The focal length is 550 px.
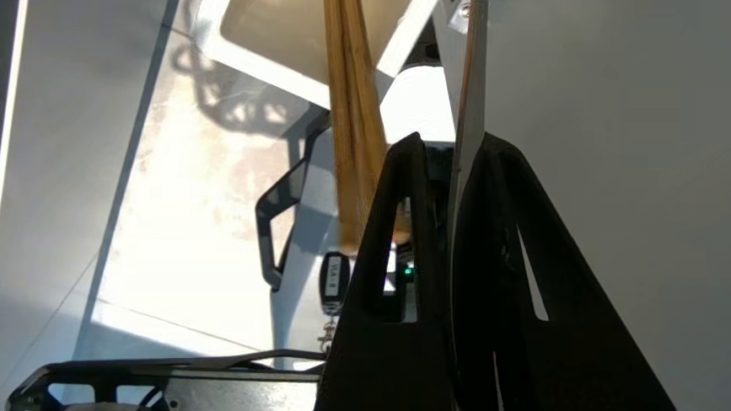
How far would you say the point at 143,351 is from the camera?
1327 mm

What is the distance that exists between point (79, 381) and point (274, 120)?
0.554m

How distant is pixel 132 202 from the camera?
3.471 feet

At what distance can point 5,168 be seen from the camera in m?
0.480

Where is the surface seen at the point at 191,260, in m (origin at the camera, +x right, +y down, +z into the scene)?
(-0.349, 0.110, 1.138)

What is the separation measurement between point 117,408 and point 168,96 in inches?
23.55

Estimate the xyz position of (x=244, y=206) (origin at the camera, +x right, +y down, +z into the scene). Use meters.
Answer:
(-0.225, 0.001, 1.040)

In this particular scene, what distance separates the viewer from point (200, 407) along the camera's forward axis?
1.451 ft

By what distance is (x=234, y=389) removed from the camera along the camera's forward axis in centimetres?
43.8

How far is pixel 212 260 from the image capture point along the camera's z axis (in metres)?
1.132

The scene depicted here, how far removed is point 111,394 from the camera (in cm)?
44.7

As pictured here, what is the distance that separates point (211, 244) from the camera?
1.103 m

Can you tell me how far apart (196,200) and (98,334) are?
0.508 m

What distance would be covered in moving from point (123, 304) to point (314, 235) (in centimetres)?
70.7

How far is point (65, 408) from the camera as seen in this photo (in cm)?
44.7

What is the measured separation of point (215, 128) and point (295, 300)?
0.339 m

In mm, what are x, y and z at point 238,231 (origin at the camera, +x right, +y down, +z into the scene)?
(-244, 48, 1075)
